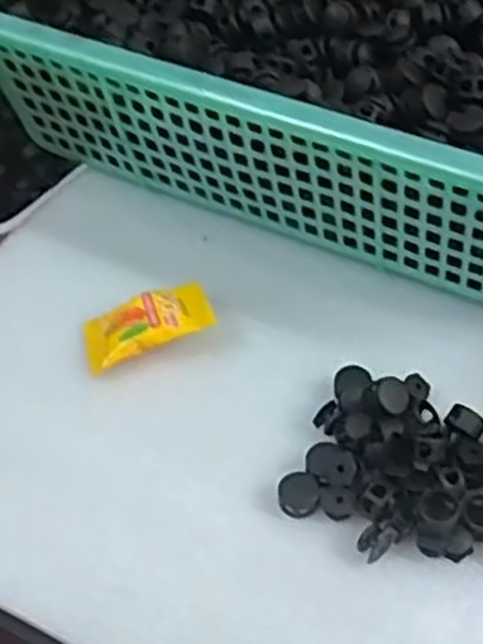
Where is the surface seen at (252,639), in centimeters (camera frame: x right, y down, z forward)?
(0.4, 11.9, 31.1)

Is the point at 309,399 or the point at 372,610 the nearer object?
the point at 372,610

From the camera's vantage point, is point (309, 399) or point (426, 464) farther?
point (309, 399)

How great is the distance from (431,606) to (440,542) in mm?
25

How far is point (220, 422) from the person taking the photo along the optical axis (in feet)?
1.227

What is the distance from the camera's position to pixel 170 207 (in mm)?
465

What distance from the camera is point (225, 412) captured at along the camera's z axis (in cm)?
37.7

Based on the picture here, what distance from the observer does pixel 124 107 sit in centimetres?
42.9

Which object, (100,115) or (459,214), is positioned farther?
(100,115)

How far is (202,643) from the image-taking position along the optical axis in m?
0.313

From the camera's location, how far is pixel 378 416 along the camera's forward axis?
13.86 inches

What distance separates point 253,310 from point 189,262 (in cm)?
4.9

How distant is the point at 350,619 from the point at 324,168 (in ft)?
0.641

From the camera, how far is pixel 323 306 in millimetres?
418

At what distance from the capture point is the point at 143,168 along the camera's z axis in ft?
1.532

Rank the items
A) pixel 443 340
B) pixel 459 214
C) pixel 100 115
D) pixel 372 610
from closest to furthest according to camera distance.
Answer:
pixel 372 610 < pixel 459 214 < pixel 443 340 < pixel 100 115

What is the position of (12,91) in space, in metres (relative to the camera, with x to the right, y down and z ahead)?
(-0.117, -0.119, 0.469)

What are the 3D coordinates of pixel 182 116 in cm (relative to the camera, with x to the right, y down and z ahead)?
(-2.6, -9.4, 40.7)

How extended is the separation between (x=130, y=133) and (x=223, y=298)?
3.85 inches

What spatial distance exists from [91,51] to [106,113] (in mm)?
44

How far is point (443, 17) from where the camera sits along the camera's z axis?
1.437 feet

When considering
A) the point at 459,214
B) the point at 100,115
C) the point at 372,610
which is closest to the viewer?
the point at 372,610

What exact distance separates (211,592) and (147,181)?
9.39 inches
